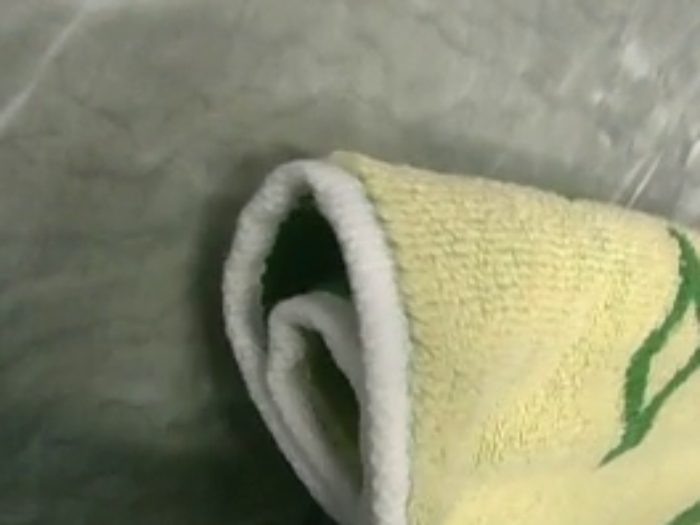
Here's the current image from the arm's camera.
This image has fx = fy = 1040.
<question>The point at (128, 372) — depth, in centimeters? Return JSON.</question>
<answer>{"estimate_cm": 12.9}</answer>
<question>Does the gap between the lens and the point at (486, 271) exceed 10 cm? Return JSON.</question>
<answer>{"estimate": true}</answer>
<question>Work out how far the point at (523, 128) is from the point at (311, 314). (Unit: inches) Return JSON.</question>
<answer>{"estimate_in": 2.4}</answer>
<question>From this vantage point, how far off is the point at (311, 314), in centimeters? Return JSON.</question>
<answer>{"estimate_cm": 12.7}</answer>
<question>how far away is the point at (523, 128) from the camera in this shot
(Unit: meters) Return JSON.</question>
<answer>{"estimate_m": 0.170}</answer>
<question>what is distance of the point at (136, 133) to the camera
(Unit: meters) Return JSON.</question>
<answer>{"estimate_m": 0.119}</answer>
